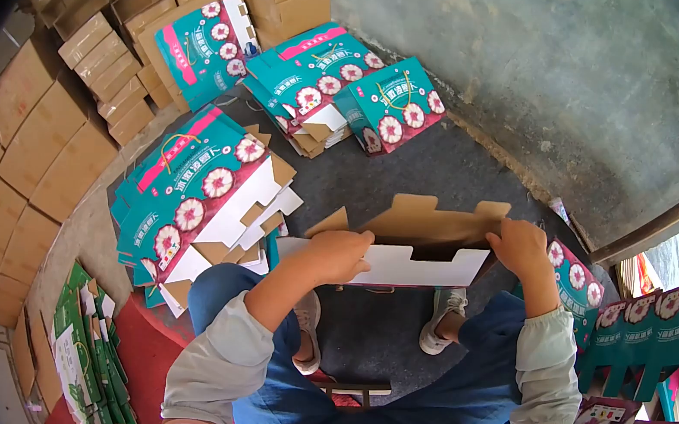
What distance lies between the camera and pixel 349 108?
0.85 meters

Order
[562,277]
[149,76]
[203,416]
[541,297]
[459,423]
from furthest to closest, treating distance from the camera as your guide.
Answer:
[149,76] → [562,277] → [459,423] → [541,297] → [203,416]

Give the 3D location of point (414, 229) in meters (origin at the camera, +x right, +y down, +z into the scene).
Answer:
(0.116, 0.027, 0.398)

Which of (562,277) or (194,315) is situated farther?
(562,277)

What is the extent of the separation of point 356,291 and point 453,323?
0.948ft

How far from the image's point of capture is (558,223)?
0.78 meters

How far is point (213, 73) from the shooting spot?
1.01 m

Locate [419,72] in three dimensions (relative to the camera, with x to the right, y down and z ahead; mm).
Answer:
(282, -514, 840)

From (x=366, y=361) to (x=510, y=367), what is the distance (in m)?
0.45

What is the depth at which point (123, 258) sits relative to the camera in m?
0.62

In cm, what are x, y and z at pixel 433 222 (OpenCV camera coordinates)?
(14.5, 1.5, 39.5)

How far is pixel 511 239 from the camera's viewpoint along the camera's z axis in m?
0.31

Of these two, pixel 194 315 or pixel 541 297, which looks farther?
pixel 194 315

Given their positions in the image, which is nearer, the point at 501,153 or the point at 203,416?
the point at 203,416

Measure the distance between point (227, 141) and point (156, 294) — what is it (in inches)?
19.86

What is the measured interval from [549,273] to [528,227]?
0.257ft

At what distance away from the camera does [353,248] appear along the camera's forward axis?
332 mm

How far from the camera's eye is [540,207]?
839 mm

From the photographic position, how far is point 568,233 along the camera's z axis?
73.8 centimetres

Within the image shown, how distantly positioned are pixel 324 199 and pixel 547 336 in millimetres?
744

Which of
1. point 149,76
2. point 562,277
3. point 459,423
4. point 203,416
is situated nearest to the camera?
point 203,416

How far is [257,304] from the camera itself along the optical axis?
269 mm

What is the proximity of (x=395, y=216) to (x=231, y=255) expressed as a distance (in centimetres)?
42.3
